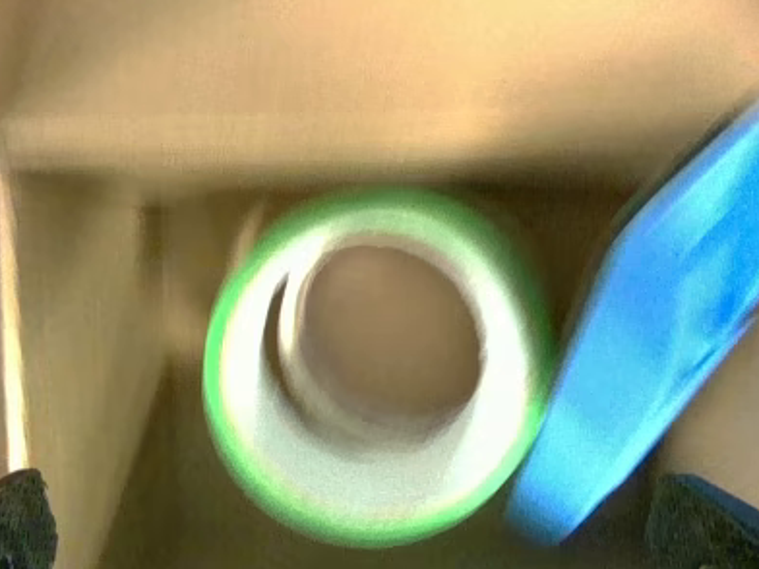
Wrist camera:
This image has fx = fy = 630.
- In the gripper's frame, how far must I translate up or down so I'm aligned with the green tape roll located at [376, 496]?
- Move 7.0 cm down.
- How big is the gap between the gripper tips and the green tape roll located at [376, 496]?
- That's about 10.2 cm.
